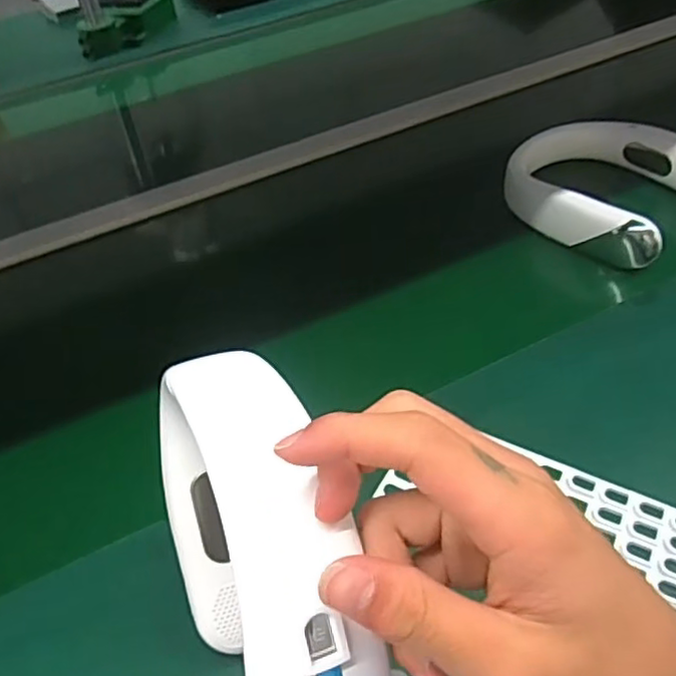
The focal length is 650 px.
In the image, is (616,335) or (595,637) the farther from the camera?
(616,335)

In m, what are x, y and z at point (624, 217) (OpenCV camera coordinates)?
(0.266, -0.112, 0.619)

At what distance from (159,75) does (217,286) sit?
1.614ft

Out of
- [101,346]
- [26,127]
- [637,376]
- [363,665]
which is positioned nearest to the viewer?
[363,665]

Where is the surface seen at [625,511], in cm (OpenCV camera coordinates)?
(19.7, 11.9, 44.8)

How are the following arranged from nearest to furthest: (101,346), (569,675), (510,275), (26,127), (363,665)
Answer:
(569,675) → (363,665) → (510,275) → (26,127) → (101,346)

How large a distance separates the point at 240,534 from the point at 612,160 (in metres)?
0.694

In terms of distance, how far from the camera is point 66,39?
1.251m

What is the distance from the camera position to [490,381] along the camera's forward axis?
1.919 ft

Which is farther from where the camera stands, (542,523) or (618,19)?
(618,19)

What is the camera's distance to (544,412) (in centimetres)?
56.4

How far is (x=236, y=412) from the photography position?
24.2cm

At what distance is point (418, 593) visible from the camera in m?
0.179

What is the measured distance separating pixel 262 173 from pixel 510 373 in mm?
423

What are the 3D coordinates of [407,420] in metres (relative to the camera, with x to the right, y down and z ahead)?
(0.019, 0.023, 0.182)

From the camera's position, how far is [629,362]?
0.549 m

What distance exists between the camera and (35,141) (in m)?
1.188

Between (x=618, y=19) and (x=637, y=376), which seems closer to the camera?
(x=637, y=376)

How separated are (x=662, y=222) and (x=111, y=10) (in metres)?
0.920

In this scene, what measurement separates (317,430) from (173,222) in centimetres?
137.2

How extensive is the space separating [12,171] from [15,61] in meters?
0.235

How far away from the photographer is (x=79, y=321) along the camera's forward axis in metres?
1.436

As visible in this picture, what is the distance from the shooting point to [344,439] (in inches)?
7.19
